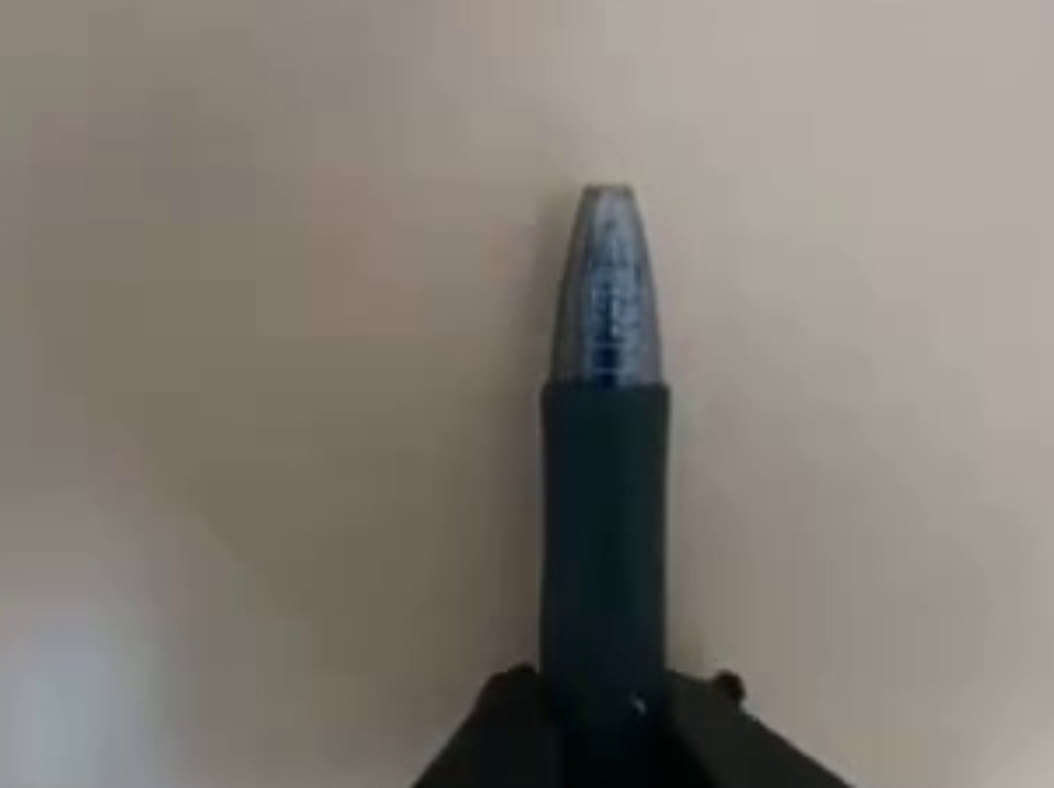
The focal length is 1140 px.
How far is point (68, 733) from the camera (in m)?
0.092
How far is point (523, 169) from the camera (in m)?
0.086
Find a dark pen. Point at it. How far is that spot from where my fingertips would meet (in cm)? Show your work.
Where the fingertips would meet: at (595, 717), depth ≈ 10.9 cm
Dark pen: at (607, 379), depth ≈ 9.2 cm
Ahead = object depth − fingertip depth = 9.2 − 10.9 = -1.7 cm
Right of the fingertips ≈ -0.1 cm
Down from the fingertips ≈ -3.0 cm
Distance = √(ahead² + right² + down²) = √((-1.7)² + (-0.1)² + (-3.0)²) = 3.4 cm
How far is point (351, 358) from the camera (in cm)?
8.8
